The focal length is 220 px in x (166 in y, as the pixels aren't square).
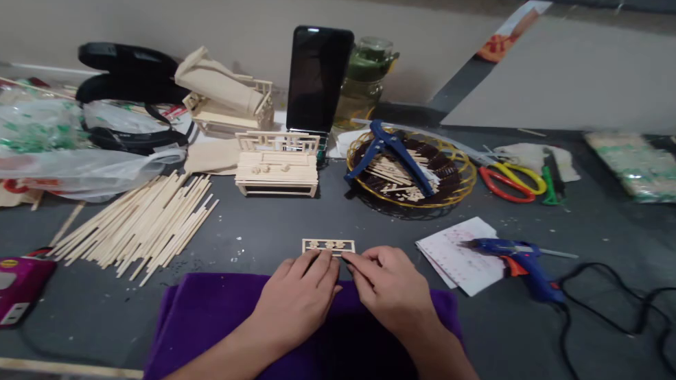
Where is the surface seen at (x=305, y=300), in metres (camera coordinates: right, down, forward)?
(-0.035, 0.157, 0.215)

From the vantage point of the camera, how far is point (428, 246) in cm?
34.3

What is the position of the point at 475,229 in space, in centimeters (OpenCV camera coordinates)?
(21.8, 8.8, 39.0)

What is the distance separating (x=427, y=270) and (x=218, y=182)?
1.235 feet

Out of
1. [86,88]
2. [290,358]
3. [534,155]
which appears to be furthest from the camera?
[534,155]

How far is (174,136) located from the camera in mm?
338

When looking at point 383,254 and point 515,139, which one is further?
point 515,139

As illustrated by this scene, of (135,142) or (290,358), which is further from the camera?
(135,142)

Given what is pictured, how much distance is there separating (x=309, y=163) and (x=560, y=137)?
2.036 feet

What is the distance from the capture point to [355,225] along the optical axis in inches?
13.67

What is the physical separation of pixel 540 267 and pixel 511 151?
294 millimetres

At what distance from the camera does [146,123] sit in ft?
1.211

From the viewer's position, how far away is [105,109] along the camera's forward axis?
35.0 cm

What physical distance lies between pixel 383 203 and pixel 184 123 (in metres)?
0.442

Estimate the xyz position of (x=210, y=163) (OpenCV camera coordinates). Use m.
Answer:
(-0.224, -0.064, 0.356)

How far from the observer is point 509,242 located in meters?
0.361

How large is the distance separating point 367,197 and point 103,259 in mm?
411

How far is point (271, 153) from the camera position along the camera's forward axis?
1.117 ft

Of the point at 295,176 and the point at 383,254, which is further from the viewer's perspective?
the point at 295,176

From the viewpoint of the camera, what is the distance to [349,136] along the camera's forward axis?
1.381ft

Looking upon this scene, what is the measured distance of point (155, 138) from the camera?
0.316 m

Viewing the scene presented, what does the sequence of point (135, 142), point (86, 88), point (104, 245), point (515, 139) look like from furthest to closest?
point (515, 139), point (86, 88), point (135, 142), point (104, 245)

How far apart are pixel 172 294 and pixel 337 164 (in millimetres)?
368
